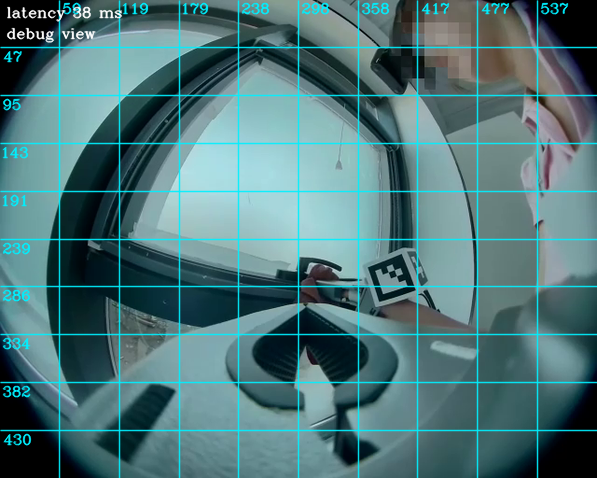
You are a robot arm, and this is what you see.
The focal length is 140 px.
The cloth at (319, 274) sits 28.4cm from the camera.
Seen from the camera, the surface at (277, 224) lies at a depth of 34.5cm.
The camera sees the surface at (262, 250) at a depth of 32.0cm.
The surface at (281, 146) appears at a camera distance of 37.1cm.
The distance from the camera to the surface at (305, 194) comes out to 39.7cm.
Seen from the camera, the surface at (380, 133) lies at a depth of 55.9cm.
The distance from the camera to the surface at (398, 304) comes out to 16.5cm.
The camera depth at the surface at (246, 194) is 31.3cm.
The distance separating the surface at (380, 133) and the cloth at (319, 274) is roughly 74.6cm.
